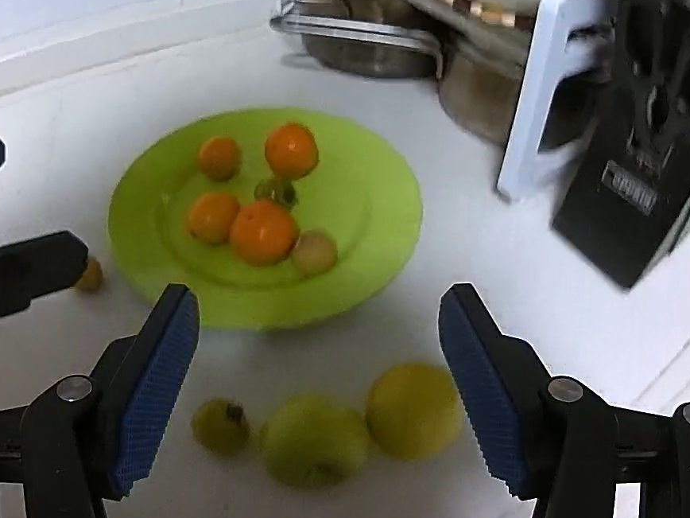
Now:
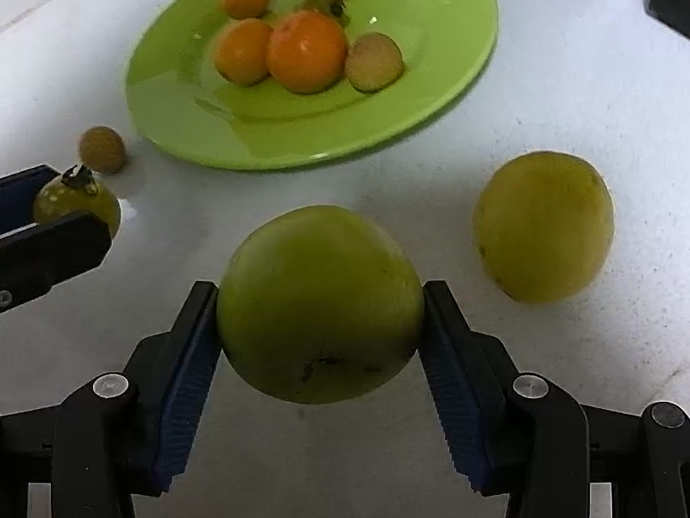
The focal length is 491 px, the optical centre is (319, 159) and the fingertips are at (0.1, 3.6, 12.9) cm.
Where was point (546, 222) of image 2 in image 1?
[412, 415]
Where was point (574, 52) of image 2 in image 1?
[480, 255]
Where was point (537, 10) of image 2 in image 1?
[458, 213]
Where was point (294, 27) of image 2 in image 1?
[257, 215]
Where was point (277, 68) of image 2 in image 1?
[236, 240]
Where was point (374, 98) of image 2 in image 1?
[309, 282]
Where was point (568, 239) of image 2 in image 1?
[427, 428]
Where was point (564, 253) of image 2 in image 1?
[423, 436]
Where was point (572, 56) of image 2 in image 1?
[475, 263]
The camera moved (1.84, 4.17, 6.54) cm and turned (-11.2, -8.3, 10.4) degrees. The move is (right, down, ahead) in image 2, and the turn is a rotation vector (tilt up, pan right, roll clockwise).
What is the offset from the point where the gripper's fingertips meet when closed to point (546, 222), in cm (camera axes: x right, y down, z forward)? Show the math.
Match in image 1: (412, 415)
Lens distortion: too large to triangulate
Depth ≈ 13.4 cm
Right of the camera ≈ 6.7 cm
Down from the camera ≈ 1.9 cm
From the fingertips = (right, down, depth) − fingertips = (6.7, 1.9, 13.4) − (0.1, 3.6, 12.9) = (6.6, -1.7, 0.5) cm
Between the fingers? no
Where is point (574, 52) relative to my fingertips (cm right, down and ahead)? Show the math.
Match in image 1: (480, 255)
Lens distortion: too large to triangulate
Depth ≈ 23.7 cm
Right of the camera ≈ 13.9 cm
Down from the camera ≈ -5.9 cm
From the fingertips = (right, down, depth) − fingertips = (13.9, -5.9, 23.7) − (0.1, 3.6, 12.9) = (13.8, -9.5, 10.8) cm
Between the fingers? no
